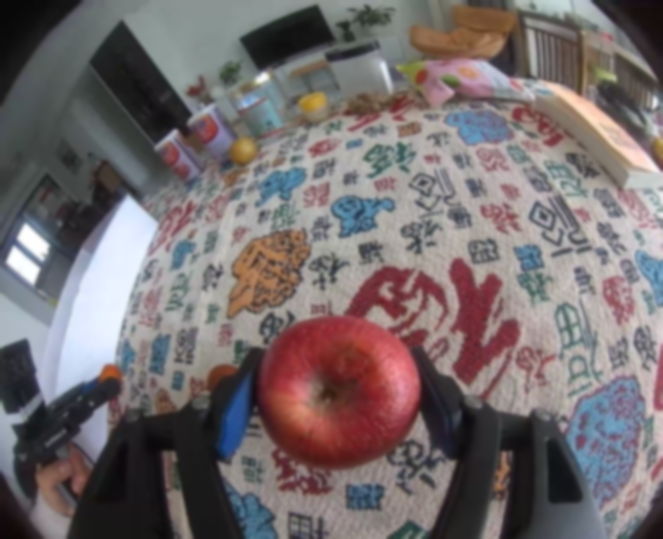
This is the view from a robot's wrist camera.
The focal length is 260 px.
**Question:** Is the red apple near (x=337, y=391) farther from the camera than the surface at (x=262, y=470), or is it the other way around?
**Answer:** The surface at (x=262, y=470).

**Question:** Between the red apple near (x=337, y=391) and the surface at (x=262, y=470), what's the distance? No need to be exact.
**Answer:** Roughly 0.13 meters.

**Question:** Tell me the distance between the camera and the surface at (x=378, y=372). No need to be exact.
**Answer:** Roughly 0.08 meters.

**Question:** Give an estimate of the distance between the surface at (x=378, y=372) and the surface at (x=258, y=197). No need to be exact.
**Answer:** Roughly 0.29 meters.

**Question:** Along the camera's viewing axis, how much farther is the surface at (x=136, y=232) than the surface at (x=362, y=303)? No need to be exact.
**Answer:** Roughly 0.18 meters.

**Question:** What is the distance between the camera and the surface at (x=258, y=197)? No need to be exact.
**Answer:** Roughly 0.31 meters.

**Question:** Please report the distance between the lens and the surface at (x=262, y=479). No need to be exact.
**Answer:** Roughly 0.14 meters.

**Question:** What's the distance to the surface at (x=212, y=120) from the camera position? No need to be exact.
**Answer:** Roughly 0.35 meters.

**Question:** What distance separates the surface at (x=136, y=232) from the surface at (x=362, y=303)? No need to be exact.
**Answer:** Roughly 0.45 meters.

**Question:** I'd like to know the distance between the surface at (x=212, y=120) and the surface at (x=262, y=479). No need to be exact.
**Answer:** Roughly 0.52 meters.

